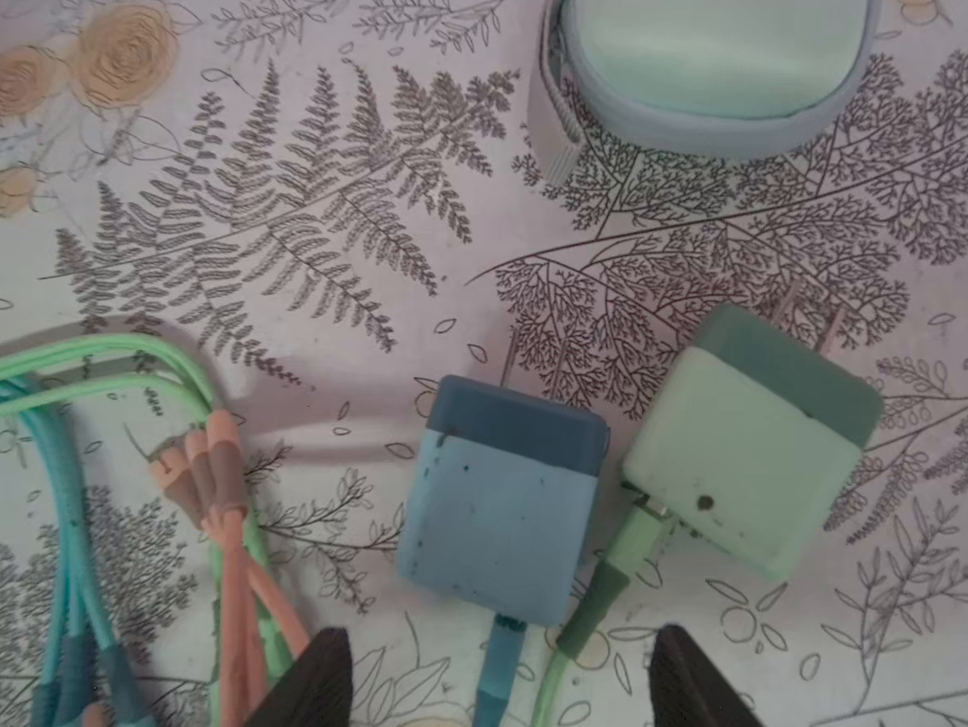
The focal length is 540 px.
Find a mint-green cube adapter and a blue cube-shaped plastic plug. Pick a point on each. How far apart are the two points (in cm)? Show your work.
Mint-green cube adapter: pixel (761, 422), depth ≈ 11.7 cm
Blue cube-shaped plastic plug: pixel (502, 496), depth ≈ 12.0 cm
Gap in the image plane ≈ 5.8 cm
Depth gap = 12.0 − 11.7 = 0.3 cm
Straight-line distance = √(gap in the image plane² + depth gap²) = √(5.8² + 0.3²) = 5.8 cm
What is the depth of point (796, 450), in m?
0.12
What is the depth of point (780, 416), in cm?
11.6
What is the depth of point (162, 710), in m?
0.14
